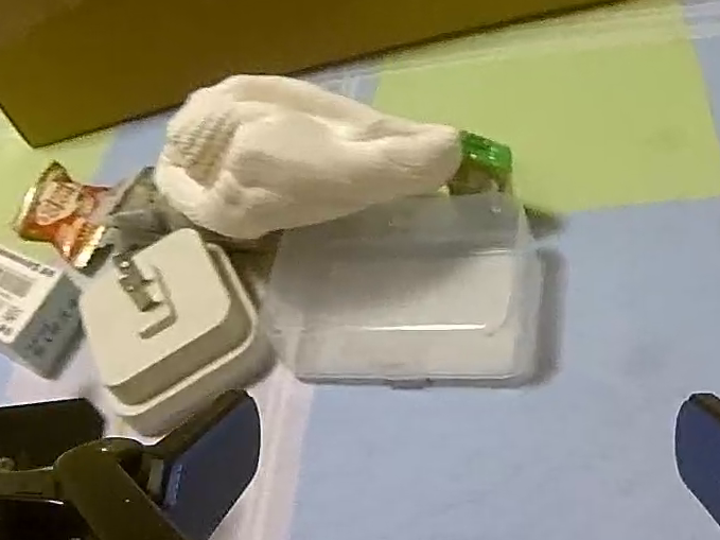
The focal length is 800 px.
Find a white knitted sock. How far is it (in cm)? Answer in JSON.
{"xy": [259, 153], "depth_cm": 24.1}
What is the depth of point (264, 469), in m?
0.25
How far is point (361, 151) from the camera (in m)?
0.25
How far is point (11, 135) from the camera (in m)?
0.42
